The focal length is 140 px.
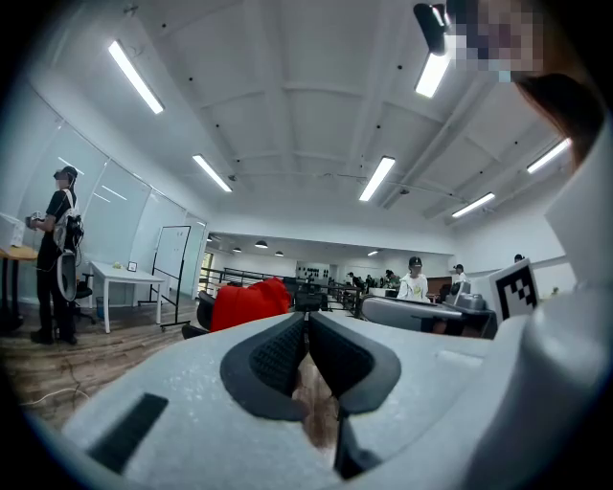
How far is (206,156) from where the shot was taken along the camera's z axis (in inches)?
107.91

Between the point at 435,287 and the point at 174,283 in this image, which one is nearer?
the point at 174,283

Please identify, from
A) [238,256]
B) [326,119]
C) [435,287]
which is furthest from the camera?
[238,256]

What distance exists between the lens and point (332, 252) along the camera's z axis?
5.432 m

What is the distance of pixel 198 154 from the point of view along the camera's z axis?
1.899 m

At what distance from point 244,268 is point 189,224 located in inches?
123.79

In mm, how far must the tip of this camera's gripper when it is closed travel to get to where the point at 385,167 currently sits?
2413

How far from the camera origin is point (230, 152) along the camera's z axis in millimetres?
2919

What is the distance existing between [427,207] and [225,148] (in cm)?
587.2

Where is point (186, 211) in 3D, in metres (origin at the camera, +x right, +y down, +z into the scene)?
(-3.122, -0.787, 3.079)

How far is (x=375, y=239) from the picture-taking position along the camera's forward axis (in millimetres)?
3975

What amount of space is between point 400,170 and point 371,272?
3606 millimetres

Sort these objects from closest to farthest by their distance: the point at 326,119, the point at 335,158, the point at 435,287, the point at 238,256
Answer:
1. the point at 326,119
2. the point at 335,158
3. the point at 435,287
4. the point at 238,256

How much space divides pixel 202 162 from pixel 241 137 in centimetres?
105.6

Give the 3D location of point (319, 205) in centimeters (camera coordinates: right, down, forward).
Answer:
(38.3, -111.5, 425.7)

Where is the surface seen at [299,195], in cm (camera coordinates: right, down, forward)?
(-22.8, -144.5, 435.1)

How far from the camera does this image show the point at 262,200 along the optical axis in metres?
4.346

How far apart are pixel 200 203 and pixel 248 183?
1530 mm

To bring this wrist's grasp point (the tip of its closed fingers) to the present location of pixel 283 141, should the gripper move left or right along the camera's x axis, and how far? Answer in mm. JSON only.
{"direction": "left", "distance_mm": 480}

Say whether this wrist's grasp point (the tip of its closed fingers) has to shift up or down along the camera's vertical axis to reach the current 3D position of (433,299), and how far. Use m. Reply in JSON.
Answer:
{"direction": "down", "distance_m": 1.993}

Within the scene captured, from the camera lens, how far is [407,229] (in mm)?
4009

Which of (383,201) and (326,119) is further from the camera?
(383,201)

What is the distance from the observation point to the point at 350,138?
2.428m

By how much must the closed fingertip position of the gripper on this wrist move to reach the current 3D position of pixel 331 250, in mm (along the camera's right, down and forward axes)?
(953, 254, 5340)

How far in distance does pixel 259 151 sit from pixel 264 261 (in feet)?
13.836

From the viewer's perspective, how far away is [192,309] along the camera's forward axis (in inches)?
111.99

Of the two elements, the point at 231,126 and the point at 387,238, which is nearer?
the point at 231,126
